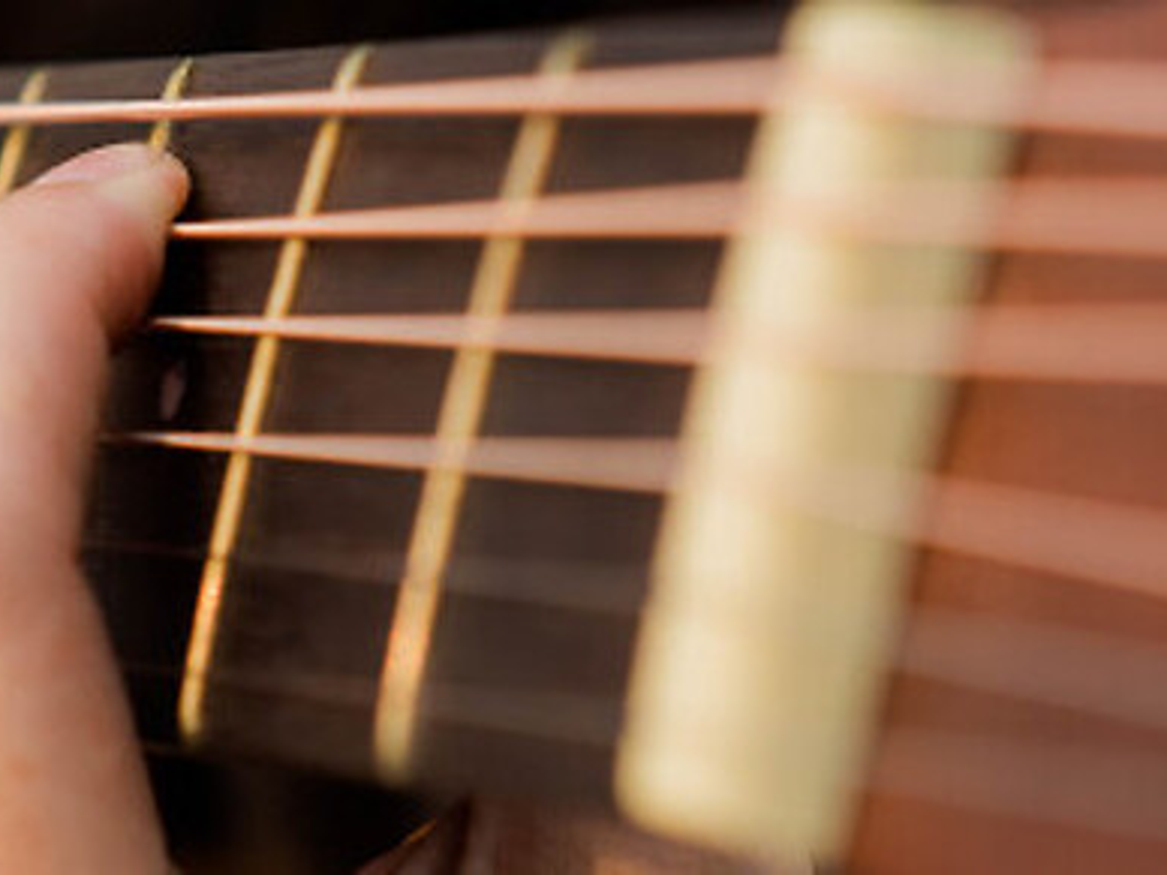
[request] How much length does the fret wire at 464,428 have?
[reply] The actual length of the fret wire at 464,428 is close to 1.7 inches.
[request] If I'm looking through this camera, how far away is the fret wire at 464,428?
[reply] Judging by eye, the fret wire at 464,428 is 8.6 inches from the camera.
